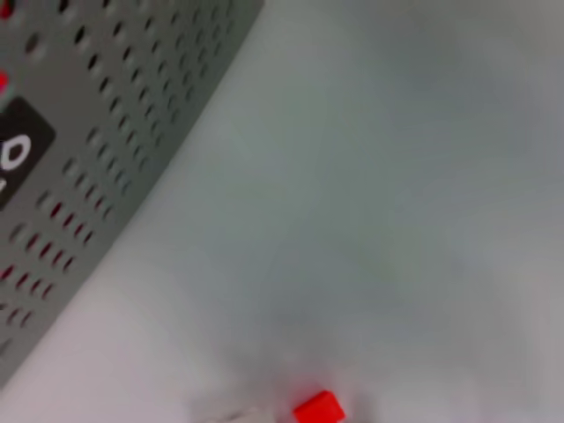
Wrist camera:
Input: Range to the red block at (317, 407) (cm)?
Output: The depth is 19.2 cm.
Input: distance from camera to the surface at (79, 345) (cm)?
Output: 19.6 cm, roughly.
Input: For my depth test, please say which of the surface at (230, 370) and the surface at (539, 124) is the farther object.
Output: the surface at (539, 124)
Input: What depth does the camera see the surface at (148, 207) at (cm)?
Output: Roughly 21.1 cm from the viewpoint.
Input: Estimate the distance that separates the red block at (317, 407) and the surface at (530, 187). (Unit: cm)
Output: approx 12.4 cm
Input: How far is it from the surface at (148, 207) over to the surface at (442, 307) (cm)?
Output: My estimate is 12.1 cm.
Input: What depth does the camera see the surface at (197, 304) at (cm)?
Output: Around 20.3 cm.
